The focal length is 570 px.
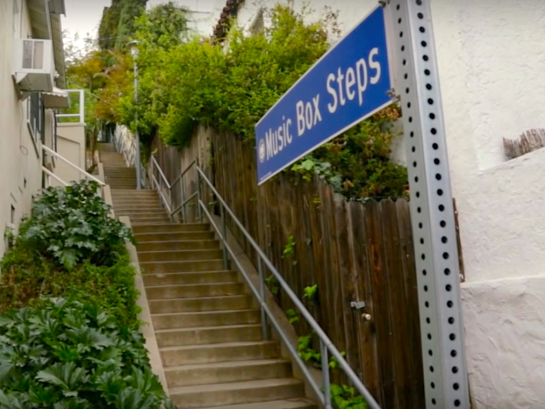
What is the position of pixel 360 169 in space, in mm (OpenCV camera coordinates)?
(846, -345, 5685)

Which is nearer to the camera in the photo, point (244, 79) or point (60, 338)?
point (60, 338)

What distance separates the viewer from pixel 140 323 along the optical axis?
546 cm

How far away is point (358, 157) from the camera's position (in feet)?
19.2

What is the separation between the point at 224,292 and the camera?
708cm

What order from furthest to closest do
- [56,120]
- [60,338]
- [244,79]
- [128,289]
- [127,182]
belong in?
[127,182], [56,120], [244,79], [128,289], [60,338]

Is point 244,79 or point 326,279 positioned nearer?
point 326,279

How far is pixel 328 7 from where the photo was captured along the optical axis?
7817 millimetres

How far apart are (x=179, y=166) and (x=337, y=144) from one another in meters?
7.30

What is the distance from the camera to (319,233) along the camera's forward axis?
17.3 feet

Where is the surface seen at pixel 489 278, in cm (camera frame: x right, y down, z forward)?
(161, 55, 444)

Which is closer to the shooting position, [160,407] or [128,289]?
[160,407]

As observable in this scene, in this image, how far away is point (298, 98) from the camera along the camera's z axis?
8.48ft

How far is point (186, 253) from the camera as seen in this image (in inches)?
314

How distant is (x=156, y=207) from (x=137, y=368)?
10.4 metres

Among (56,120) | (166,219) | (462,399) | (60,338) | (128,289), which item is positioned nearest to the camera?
(462,399)

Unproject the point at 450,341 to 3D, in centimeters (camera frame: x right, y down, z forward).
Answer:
(47, 36, 156)

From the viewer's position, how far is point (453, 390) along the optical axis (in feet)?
5.06

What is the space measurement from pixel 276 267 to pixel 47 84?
3671mm

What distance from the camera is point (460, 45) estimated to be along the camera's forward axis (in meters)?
5.31

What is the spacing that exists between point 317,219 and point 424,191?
369 cm

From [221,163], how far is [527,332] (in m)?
5.74

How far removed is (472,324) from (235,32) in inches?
225
